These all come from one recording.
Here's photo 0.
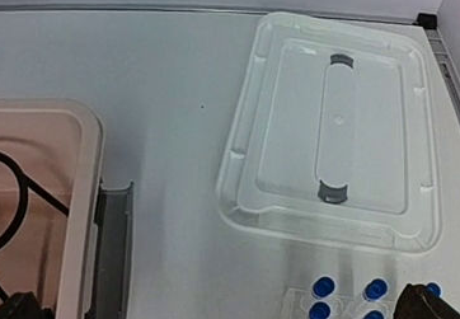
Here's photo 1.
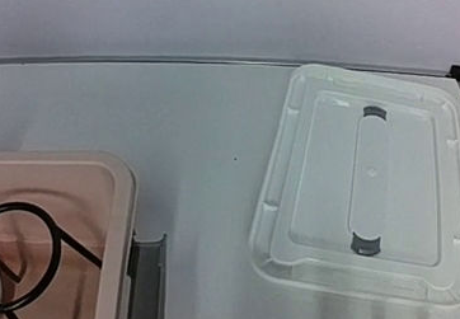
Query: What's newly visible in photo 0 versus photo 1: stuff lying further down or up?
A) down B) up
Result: A
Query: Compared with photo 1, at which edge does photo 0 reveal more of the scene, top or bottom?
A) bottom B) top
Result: A
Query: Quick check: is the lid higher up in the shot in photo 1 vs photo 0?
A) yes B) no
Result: B
